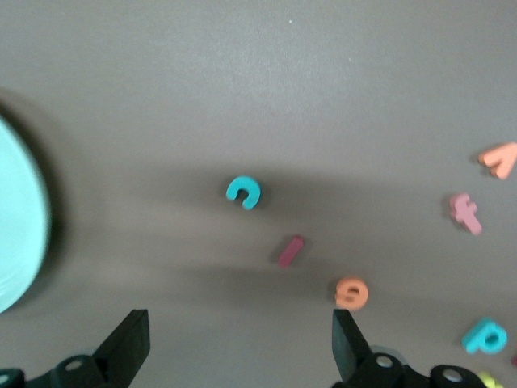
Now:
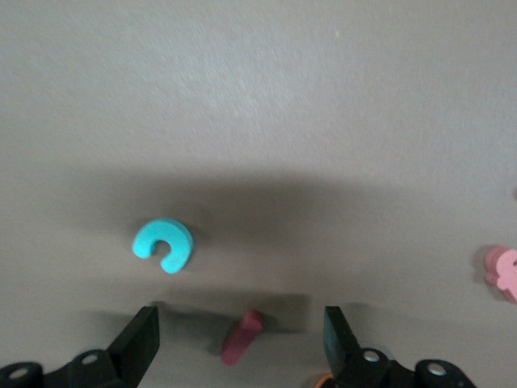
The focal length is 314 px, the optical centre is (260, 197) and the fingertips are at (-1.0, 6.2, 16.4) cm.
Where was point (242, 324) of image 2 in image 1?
[290, 242]
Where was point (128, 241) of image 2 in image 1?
[223, 190]
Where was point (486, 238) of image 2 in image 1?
[450, 187]
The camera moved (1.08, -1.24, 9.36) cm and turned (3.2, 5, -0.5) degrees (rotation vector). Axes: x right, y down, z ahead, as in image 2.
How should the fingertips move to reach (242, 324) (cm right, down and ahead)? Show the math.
Match in image 1: (290, 242)
Lens distortion: small
With the camera's turn undone = (290, 242) rotated by (-3.2, -5, 0.5) degrees = (262, 260)
Disparity in y = 260 - 324 = -64 px
Pixels from centre = 260 - 197 = 63 px
Depth = (focal length * move down - pixels from centre * move ahead) / disparity = (314 * (-1.24) - 63 * 9.36) / (-64) = (-389.36 - 589.68) / (-64) = -979.04 / (-64) = 15.3 cm
Right of the camera = (x - centre x) * depth / focal length = (242 - 260) * 15.3 / 314 = -0.9 cm
Down from the camera = (y - centre y) * depth / focal length = (324 - 197) * 15.3 / 314 = 6.2 cm
Offset = (right, down, depth) - fingertips = (-0.9, 6.2, 15.3) - (-1.0, 6.2, 16.4) = (0.1, 0.0, -1.1) cm
Would closing now pinch that exact spot? yes
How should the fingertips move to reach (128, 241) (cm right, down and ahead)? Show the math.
Match in image 1: (223, 190)
Lens distortion: small
With the camera's turn undone = (223, 190) rotated by (-3.2, -5, 0.5) degrees = (195, 207)
Disparity in x = 195 - 128 = 67 px
Pixels from centre = 195 - 260 = -65 px
Depth = (focal length * move right - pixels from centre * move ahead) / disparity = (314 * 1.08 - (-65) * 9.36) / 67 = (339.12 - (-608.4)) / 67 = 947.52 / 67 = 14.1 cm
Right of the camera = (x - centre x) * depth / focal length = (128 - 260) * 14.1 / 314 = -5.9 cm
Down from the camera = (y - centre y) * depth / focal length = (241 - 197) * 14.1 / 314 = 2.0 cm
Offset = (right, down, depth) - fingertips = (-5.9, 2.0, 14.1) - (-1.0, 6.2, 16.4) = (-4.9, -4.2, -2.3) cm
Would closing now pinch that exact spot? no
